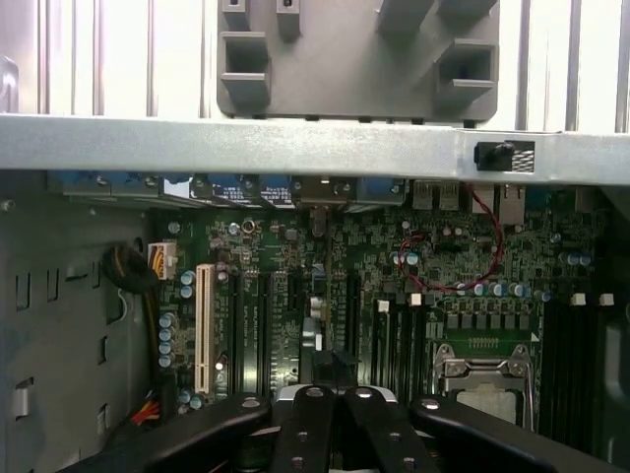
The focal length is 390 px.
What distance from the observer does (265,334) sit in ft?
0.895

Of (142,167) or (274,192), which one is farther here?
(274,192)

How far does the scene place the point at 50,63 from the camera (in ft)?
0.942

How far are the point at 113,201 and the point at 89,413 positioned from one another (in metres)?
0.112

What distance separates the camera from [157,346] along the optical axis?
0.268m

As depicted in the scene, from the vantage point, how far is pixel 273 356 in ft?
0.897

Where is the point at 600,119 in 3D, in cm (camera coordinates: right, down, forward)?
(22.2, -9.4, 29.7)

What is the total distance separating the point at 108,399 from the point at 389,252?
0.197m

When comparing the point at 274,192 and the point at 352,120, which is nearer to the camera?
the point at 274,192

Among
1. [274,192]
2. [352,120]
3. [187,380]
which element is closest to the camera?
[274,192]

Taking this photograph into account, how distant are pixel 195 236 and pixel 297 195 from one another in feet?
0.432

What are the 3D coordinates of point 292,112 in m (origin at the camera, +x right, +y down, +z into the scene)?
(-0.016, -0.095, 0.286)

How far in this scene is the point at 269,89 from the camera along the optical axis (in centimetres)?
27.3

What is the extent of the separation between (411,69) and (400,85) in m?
0.015

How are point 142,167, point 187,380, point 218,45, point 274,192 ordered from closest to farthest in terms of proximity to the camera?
point 142,167 < point 274,192 < point 218,45 < point 187,380

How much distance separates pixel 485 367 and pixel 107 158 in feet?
0.881

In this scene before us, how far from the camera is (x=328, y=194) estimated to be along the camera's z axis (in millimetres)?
163

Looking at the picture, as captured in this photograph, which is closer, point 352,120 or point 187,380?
point 187,380

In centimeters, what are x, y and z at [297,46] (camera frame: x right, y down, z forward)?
(-1.2, -14.4, 28.6)

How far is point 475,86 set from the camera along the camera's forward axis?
25.0 cm

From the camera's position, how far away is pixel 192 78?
0.291 meters

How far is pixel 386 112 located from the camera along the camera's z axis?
0.288 meters

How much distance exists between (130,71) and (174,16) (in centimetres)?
5.3
